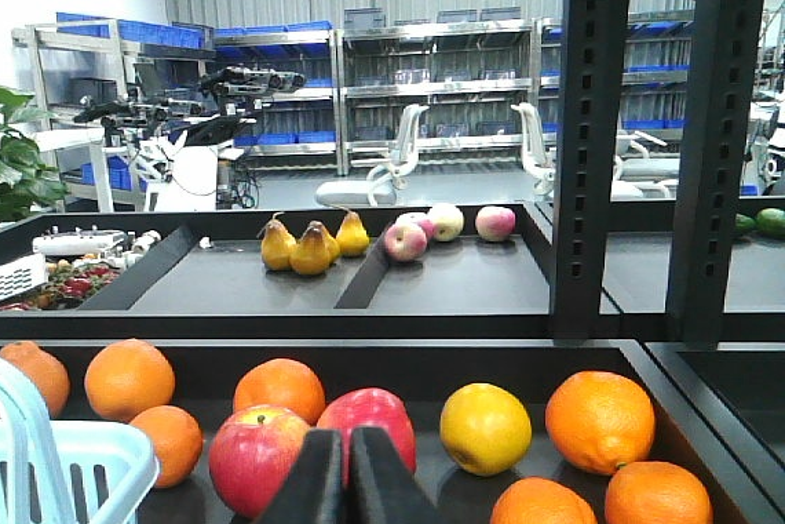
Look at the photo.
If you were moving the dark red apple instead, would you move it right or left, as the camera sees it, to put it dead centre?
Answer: right
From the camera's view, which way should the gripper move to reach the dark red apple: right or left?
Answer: left
